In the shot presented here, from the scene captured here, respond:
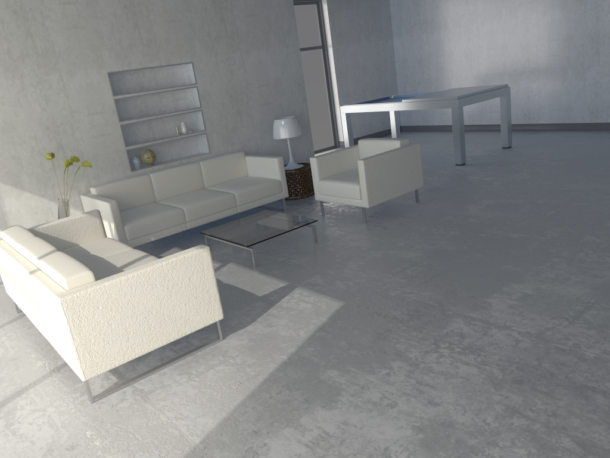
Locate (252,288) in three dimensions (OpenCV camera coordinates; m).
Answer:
(-0.38, 0.42, 3.78)

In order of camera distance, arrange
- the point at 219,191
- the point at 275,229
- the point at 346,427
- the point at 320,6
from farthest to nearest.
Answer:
the point at 320,6 > the point at 219,191 > the point at 275,229 > the point at 346,427

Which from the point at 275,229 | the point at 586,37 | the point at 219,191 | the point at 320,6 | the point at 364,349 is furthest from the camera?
the point at 320,6

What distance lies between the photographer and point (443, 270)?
3591 mm

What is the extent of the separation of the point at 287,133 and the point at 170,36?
62.4 inches

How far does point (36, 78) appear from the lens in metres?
4.75

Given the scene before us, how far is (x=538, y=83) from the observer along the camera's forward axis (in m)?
7.99

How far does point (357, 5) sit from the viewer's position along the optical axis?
9.17 m

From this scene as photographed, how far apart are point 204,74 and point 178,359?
3758 millimetres

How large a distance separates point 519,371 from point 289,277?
187cm

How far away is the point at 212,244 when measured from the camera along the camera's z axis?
4.95 m

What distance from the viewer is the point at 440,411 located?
2201 mm

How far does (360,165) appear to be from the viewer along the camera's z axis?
4.69 m

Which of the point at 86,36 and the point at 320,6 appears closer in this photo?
the point at 86,36

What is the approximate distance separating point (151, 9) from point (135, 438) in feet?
14.4

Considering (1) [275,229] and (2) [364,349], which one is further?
(1) [275,229]

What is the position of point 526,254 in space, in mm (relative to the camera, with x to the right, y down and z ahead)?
(1532, 175, 3648)

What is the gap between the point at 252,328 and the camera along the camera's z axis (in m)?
3.17

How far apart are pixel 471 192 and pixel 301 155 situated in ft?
7.57

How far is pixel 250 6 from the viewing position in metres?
6.01

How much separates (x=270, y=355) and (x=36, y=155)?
3.32 m

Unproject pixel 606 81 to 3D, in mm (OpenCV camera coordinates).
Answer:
(4150, -2020, 7267)

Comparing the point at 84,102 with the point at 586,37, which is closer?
the point at 84,102
